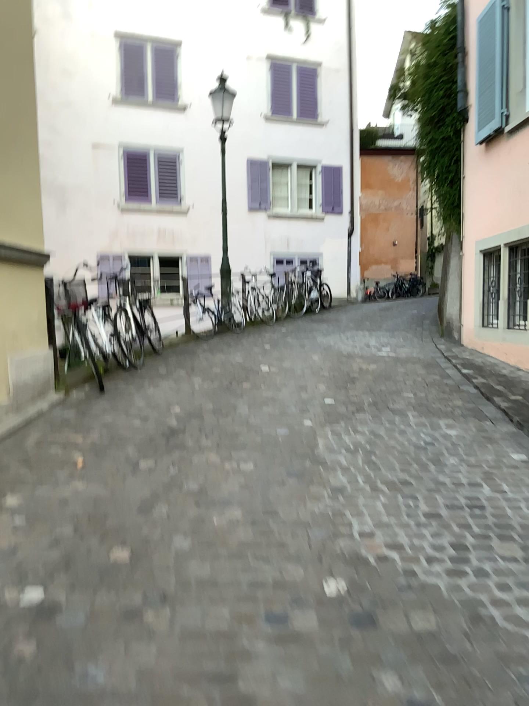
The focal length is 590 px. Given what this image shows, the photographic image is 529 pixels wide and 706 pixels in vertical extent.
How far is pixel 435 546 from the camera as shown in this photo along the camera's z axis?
2.58 meters

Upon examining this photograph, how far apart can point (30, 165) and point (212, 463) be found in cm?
278

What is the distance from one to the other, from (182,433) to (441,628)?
231 centimetres

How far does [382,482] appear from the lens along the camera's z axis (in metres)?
3.23

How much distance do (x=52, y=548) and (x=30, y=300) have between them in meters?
2.64

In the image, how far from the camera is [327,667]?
1.85m

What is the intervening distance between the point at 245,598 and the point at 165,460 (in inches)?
56.0

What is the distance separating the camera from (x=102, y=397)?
4793 mm

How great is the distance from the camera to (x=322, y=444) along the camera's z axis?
12.6ft

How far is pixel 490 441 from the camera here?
13.0 ft

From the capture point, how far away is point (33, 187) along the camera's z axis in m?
4.57

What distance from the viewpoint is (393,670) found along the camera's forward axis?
184 centimetres

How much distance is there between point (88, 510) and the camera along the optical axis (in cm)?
286

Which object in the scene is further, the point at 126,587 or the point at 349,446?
the point at 349,446

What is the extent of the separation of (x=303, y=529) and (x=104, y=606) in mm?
966

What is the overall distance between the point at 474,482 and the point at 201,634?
187 centimetres

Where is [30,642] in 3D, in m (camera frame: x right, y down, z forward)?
(-0.77, 0.98, 1.94)

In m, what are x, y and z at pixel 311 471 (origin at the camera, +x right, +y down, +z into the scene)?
(0.28, 0.73, 3.38)

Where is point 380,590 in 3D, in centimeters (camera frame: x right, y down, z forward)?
(45, 94, 226)
